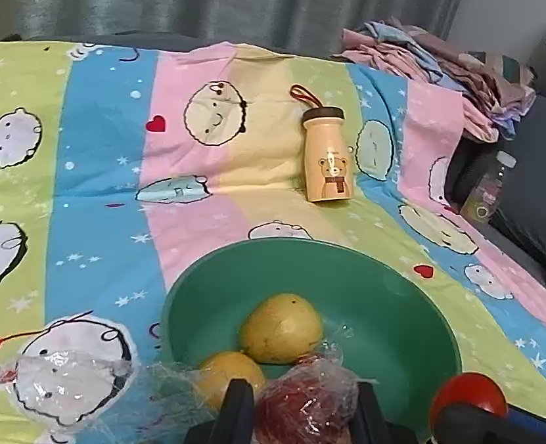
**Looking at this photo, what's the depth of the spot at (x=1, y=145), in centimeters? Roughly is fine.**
Roughly 43 cm.

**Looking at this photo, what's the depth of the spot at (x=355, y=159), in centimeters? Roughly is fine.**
Roughly 67 cm.

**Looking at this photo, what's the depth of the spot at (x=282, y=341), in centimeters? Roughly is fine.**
Roughly 29 cm.

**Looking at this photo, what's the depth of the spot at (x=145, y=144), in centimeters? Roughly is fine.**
Roughly 51 cm.

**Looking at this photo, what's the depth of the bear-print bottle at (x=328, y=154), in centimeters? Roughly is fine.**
Roughly 57 cm.

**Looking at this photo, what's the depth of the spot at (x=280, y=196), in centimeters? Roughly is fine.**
Roughly 60 cm.

